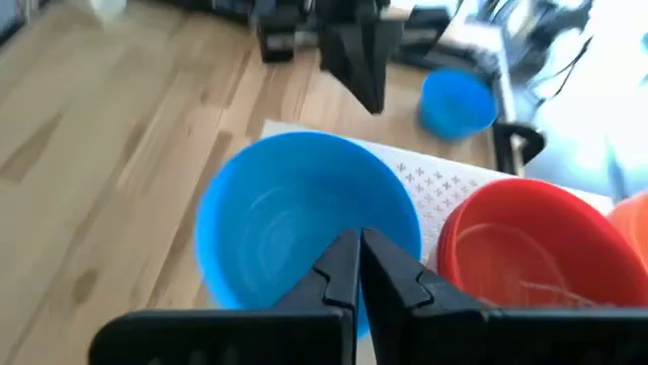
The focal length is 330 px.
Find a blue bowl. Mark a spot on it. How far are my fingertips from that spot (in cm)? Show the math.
Where the fingertips would meet: pixel (362, 239), depth ≈ 10.9 cm
Blue bowl: pixel (305, 187), depth ≈ 21.5 cm
Ahead = object depth - fingertip depth = 21.5 - 10.9 = 10.6 cm
Right of the fingertips ≈ -2.7 cm
Down from the fingertips ≈ -1.6 cm
Distance = √(ahead² + right² + down²) = √(10.6² + (-2.7)² + (-1.6)²) = 11.1 cm
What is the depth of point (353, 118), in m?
0.487
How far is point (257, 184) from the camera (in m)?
0.199
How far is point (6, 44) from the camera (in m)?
0.444
